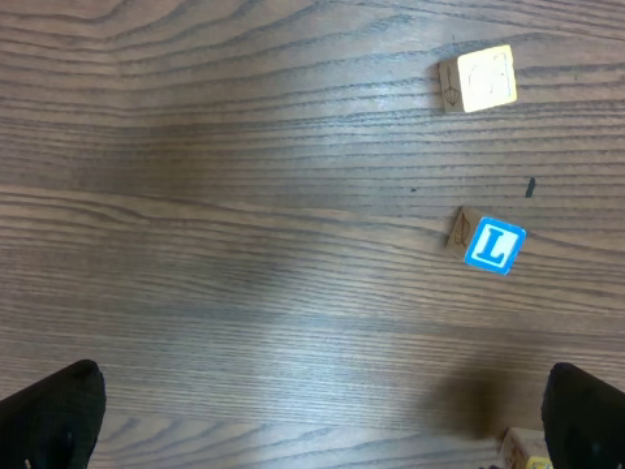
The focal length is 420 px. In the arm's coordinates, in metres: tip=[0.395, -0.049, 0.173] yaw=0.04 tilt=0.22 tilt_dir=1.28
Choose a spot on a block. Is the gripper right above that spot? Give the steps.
Block: pixel (477, 73)
Where the gripper would land: (297, 218)
Gap right in the picture ≈ 0.095 m
Gap up in the picture ≈ 0.085 m
Picture right, in the arm's axes = (cos(yaw), sin(yaw)) = (cos(0.04), sin(0.04)) = (0.999, 0.040)
Picture up, in the arm's axes = (-sin(yaw), cos(yaw)) = (-0.040, 0.999)
Move = gap right × picture right + gap up × picture up = 0.095 × (0.999, 0.040) + 0.085 × (-0.040, 0.999) = (0.092, 0.089) m
Target = tip + move = (0.395, -0.049) + (0.092, 0.089) = (0.487, 0.040) m
Distance to move = √(0.092² + 0.089²) = 0.128 m
Lined up (within 0.02 m)? 0.128 ≥ 0.02, so no
